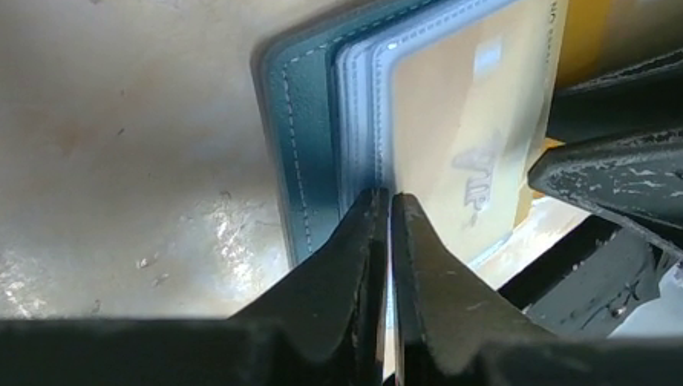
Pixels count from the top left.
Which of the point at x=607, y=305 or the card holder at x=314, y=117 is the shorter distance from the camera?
The card holder at x=314, y=117.
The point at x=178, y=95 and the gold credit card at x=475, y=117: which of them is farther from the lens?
The gold credit card at x=475, y=117.
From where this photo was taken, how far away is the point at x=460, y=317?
0.079 meters.
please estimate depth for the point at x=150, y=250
0.127 meters.
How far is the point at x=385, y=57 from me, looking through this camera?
0.120 meters.
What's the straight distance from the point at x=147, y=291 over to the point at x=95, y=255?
0.017 meters.
